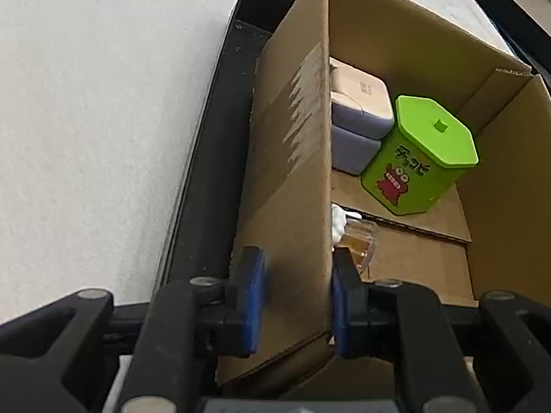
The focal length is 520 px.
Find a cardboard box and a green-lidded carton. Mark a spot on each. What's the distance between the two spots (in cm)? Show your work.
Cardboard box: pixel (518, 226), depth ~ 25.9 cm
Green-lidded carton: pixel (422, 158), depth ~ 26.5 cm
Offset in the image plane ~ 6.5 cm
Depth offset = 26.5 - 25.9 = 0.6 cm
Straight-line distance = sqrt(offset in the image plane**2 + depth offset**2) = sqrt(6.5**2 + 0.6**2) = 6.5 cm
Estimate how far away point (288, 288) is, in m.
0.145
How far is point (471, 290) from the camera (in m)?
0.275
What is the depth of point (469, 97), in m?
0.311
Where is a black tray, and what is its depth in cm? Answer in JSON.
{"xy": [199, 248], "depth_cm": 22.1}
